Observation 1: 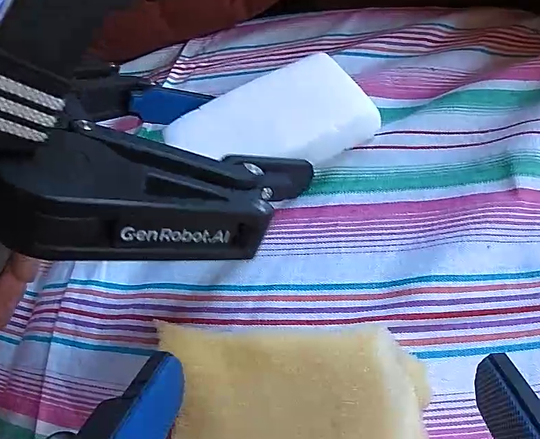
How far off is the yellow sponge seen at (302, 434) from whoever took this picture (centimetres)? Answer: It's roughly 11.7 centimeters from the lens.
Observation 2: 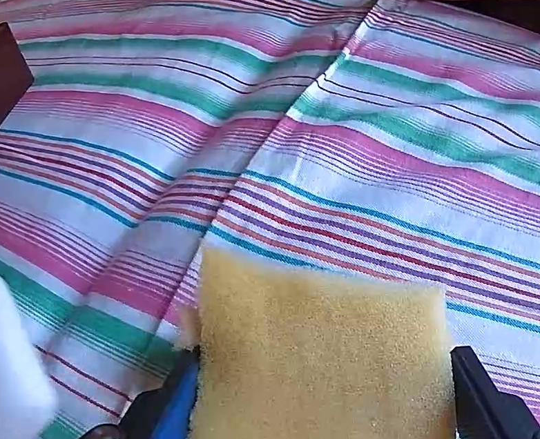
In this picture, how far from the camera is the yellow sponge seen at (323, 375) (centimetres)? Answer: About 9.9 centimeters from the camera.
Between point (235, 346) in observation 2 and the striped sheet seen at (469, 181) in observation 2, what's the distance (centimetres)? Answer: Best guess: 13.6 centimeters.
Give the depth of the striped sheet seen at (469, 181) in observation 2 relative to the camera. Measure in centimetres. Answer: The striped sheet seen at (469, 181) in observation 2 sits about 18.2 centimeters away.
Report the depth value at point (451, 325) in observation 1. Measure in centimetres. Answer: It's 15.2 centimeters away.
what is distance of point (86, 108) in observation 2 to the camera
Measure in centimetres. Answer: Point (86, 108) in observation 2 sits about 24.5 centimeters away.
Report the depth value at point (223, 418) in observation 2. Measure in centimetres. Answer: 9.6 centimeters, roughly.
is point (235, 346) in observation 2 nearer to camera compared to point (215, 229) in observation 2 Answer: yes
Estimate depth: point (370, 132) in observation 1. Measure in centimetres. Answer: 20.4 centimeters or so.
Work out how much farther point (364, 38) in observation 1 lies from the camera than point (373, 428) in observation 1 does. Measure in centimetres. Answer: My estimate is 15.2 centimeters.
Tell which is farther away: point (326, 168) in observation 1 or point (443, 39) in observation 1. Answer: The farther one is point (443, 39) in observation 1.
